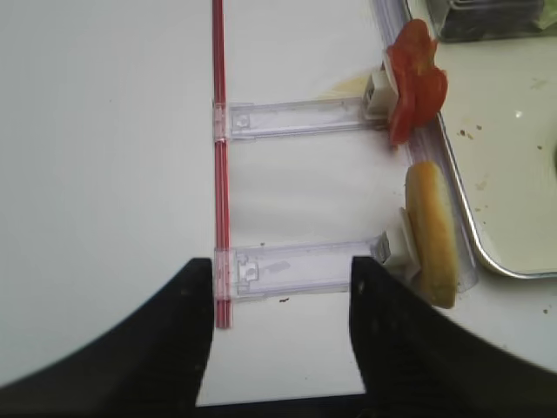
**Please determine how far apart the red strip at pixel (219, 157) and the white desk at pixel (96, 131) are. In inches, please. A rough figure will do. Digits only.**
5

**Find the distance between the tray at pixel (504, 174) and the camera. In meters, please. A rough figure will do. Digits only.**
0.35

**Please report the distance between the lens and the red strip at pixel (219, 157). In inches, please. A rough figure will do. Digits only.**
14

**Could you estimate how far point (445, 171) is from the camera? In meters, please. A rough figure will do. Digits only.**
0.35

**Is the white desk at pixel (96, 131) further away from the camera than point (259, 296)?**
Yes

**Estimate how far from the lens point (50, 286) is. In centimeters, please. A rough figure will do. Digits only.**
32

